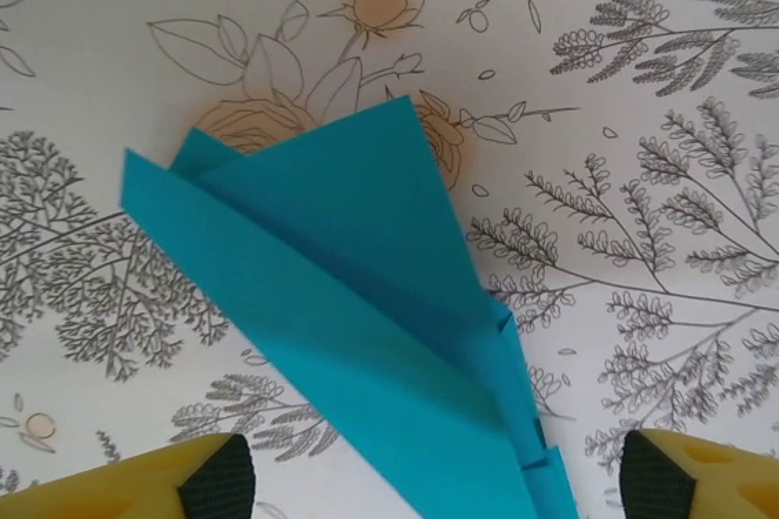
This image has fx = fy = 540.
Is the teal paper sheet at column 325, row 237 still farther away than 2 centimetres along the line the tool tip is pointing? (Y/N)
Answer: Y.
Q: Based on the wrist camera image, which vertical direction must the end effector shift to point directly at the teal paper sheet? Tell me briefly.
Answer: Up, as the camera sees it.
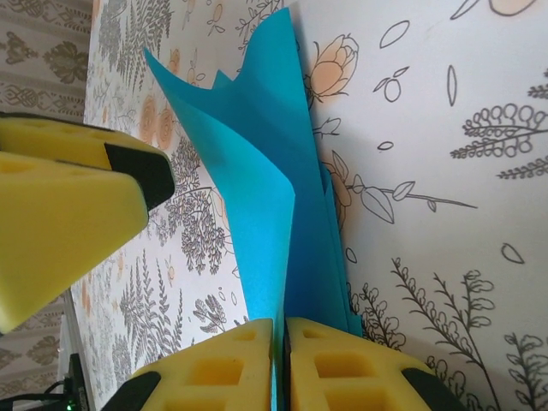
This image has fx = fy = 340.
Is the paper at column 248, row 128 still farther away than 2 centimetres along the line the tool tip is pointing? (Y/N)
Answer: Y.
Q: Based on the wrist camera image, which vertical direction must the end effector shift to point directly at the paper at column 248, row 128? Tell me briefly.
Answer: Up, as the camera sees it.
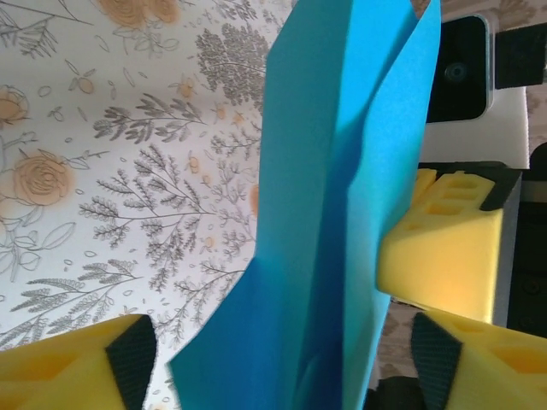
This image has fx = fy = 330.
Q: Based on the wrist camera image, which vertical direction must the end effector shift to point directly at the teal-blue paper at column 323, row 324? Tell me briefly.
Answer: Up, as the camera sees it.
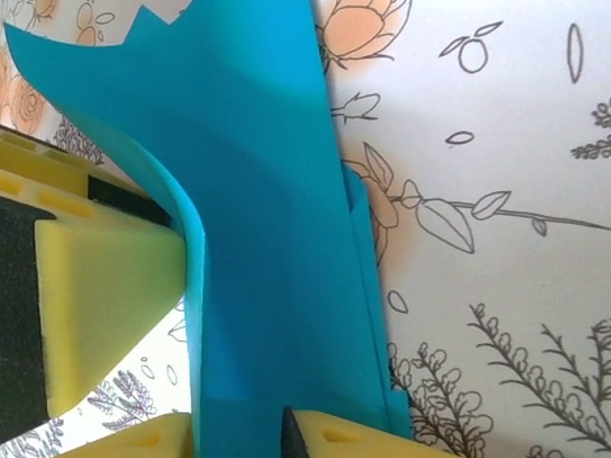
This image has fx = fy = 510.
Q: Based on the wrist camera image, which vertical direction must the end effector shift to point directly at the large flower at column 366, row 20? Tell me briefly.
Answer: Up, as the camera sees it.
